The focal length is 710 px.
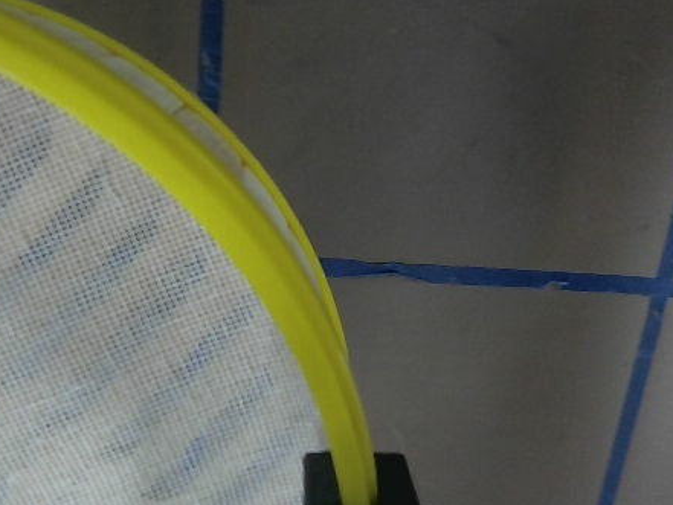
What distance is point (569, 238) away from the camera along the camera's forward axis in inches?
14.11

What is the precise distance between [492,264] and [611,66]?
10.7 centimetres

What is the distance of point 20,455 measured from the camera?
0.162 meters

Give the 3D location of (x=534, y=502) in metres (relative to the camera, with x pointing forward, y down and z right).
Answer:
(0.411, 0.142, 0.112)

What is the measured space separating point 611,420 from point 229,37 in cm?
28.7

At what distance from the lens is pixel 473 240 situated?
0.351 m

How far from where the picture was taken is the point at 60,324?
0.153m

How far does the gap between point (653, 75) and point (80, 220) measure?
0.942 ft

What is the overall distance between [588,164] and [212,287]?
250 millimetres

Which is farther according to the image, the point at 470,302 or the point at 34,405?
the point at 470,302

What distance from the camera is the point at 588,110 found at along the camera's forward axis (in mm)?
338

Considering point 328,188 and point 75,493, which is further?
point 328,188

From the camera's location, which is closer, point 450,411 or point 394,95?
point 394,95

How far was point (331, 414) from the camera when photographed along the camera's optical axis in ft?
0.425

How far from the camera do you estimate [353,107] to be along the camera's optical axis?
1.054ft

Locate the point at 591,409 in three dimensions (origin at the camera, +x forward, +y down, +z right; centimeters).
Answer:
(39.5, 8.5, 13.8)

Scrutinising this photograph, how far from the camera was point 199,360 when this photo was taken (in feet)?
0.512

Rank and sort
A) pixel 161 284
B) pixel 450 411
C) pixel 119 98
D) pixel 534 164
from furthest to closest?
pixel 450 411, pixel 534 164, pixel 161 284, pixel 119 98

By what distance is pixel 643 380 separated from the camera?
0.393m

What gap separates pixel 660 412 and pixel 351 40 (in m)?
0.266

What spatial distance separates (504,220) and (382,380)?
103mm

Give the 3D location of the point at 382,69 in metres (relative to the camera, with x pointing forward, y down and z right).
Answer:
(0.317, -0.082, 0.020)

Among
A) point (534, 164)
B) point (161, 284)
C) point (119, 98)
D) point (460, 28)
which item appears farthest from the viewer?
point (534, 164)
